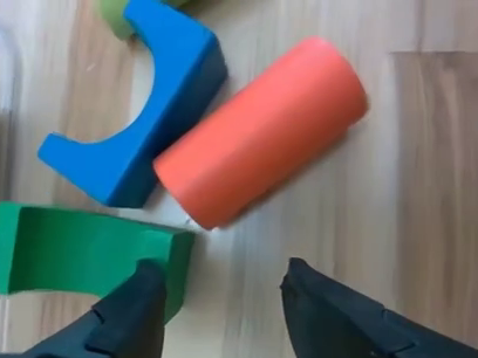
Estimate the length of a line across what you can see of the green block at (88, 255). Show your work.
Actual size ≈ 2.5 cm
Endpoints: (83, 291), (96, 214)
Size in the image = √((96 − 83)² + (291 − 214)²) = 78 px
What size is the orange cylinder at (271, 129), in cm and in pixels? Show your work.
Actual size ≈ 5.8 cm
Endpoints: (181, 203), (350, 66)
Size in the image = √((350 − 181)² + (203 − 66)²) = 218 px
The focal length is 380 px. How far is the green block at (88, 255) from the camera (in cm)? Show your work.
Distance = focal length × actual size / size in the image = 380 × 2.5 / 78 = 12.2 cm
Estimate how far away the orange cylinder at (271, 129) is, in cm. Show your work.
Distance = focal length × actual size / size in the image = 380 × 5.8 / 218 = 10.1 cm
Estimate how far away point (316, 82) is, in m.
0.102
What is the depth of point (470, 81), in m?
0.119
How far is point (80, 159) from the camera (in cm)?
11.3
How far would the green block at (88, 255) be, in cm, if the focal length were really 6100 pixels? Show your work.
Distance = focal length × actual size / size in the image = 6100 × 2.5 / 78 = 195.5 cm
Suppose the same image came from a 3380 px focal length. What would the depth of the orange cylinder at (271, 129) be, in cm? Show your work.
Distance = focal length × actual size / size in the image = 3380 × 5.8 / 218 = 89.9 cm
